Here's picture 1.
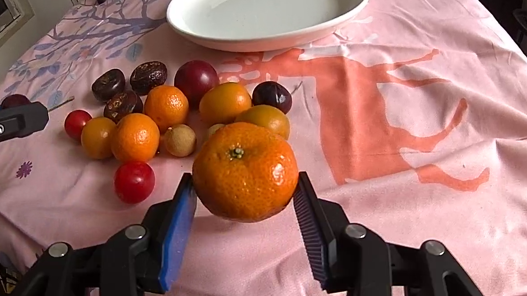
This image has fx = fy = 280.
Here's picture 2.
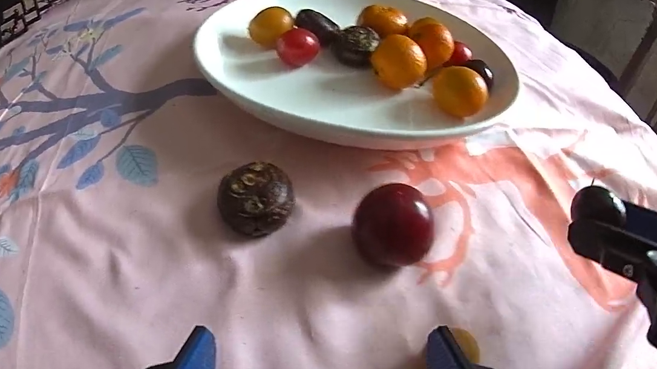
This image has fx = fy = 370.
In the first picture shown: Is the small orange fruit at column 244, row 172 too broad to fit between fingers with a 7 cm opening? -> no
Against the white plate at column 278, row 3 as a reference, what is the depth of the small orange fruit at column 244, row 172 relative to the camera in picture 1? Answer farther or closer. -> closer
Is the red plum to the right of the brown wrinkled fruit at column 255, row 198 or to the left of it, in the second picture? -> right
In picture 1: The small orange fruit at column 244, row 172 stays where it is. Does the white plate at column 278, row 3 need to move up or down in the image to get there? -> down
